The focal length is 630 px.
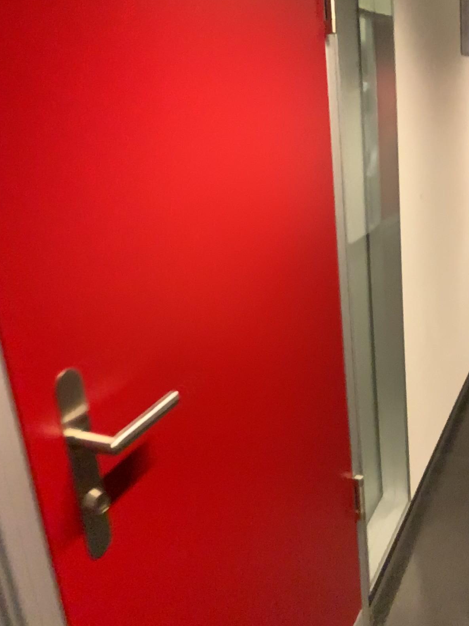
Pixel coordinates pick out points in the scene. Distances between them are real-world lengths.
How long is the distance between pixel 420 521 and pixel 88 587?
170cm

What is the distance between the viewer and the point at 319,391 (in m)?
1.38

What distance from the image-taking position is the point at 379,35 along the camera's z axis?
1747 mm

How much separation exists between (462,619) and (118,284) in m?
1.52

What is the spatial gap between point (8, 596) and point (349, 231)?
1.42 meters

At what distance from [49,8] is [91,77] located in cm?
8

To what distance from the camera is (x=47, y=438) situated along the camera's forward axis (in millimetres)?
663

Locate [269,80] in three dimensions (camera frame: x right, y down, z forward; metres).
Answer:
(0.06, -0.40, 1.08)

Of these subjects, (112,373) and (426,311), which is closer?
(112,373)

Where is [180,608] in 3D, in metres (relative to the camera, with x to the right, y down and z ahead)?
(-0.08, 0.43, 0.92)

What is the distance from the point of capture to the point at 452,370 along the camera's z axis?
2804 mm

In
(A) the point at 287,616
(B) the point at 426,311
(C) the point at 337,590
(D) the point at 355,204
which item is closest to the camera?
(A) the point at 287,616

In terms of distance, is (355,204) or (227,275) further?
(355,204)

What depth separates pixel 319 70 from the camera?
1293mm

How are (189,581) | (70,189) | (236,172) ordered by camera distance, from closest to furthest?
(70,189), (189,581), (236,172)

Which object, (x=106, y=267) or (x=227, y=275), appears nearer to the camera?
(x=106, y=267)

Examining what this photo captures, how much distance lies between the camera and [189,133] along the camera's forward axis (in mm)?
874

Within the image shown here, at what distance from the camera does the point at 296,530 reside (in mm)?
1288

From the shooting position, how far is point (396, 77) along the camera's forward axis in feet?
6.05

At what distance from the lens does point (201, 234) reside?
0.92 meters

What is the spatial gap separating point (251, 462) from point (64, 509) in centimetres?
46

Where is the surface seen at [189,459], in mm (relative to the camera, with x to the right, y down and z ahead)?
(-65, 212, 915)

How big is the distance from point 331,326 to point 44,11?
3.16 ft
